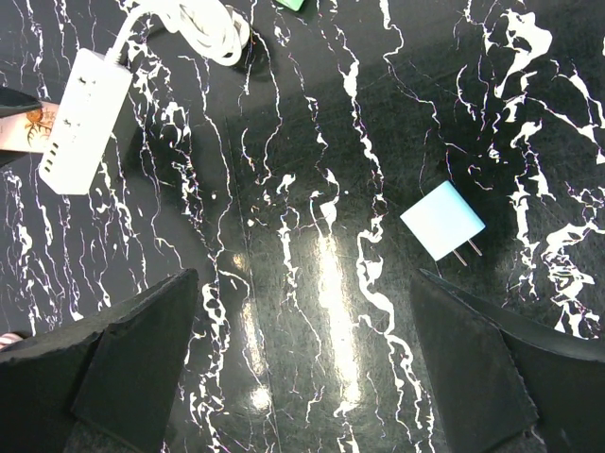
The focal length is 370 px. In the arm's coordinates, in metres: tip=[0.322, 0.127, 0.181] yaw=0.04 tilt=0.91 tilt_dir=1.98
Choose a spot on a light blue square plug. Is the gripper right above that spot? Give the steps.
Light blue square plug: pixel (442, 219)
Spot straight below the gripper: (391, 245)
Offset right in the image ≈ 0.042 m
Offset up in the image ≈ 0.021 m
Image right, in the arm's axes = (cos(yaw), sin(yaw)) = (cos(0.04), sin(0.04)) = (0.999, 0.040)
Image up, in the arm's axes = (-sin(yaw), cos(yaw)) = (-0.040, 0.999)
Move = offset right · image right + offset up · image up = 0.042 · (0.999, 0.040) + 0.021 · (-0.040, 0.999) = (0.041, 0.023) m
Goal = tip + move = (0.322, 0.127) + (0.041, 0.023) = (0.363, 0.150) m
Distance to move = √(0.041² + 0.023²) = 0.047 m
Lined up (within 0.02 m)? 0.047 ≥ 0.02, so no
